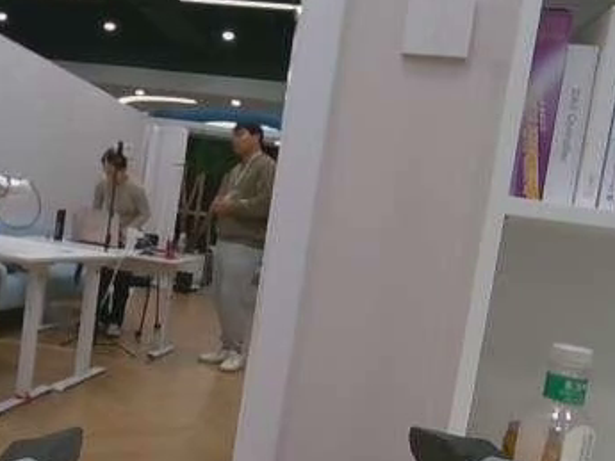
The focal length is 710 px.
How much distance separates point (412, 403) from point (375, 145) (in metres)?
0.36

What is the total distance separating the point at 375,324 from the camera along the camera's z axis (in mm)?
989

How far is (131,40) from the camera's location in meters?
6.53

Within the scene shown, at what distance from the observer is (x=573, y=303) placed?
95.5 cm

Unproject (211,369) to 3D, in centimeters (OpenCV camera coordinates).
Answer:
(-62.1, 89.6, 442.7)

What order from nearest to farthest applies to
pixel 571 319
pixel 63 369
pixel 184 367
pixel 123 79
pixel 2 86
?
pixel 571 319, pixel 63 369, pixel 184 367, pixel 2 86, pixel 123 79

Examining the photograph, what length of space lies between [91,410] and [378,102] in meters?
2.68

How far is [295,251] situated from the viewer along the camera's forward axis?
99.1 cm

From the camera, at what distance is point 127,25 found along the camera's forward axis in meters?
6.52

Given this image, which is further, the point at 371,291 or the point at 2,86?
the point at 2,86

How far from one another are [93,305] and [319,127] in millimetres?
2940

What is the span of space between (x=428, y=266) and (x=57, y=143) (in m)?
5.43

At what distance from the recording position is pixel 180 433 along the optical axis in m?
3.10

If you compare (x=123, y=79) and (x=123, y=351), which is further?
(x=123, y=79)

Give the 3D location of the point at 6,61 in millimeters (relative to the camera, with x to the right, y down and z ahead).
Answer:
(-2258, -1279, 5085)

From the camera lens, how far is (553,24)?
2.582 ft

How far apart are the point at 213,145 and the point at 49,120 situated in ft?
4.56

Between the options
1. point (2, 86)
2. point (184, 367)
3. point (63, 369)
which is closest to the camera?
point (63, 369)

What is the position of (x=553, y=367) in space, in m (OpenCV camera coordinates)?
(0.251, 0.143, 0.750)

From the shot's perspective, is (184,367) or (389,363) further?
(184,367)

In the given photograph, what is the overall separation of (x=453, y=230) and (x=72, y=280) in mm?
4502

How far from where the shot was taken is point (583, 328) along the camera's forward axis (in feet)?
3.13

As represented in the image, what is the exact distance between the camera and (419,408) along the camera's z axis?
0.98m
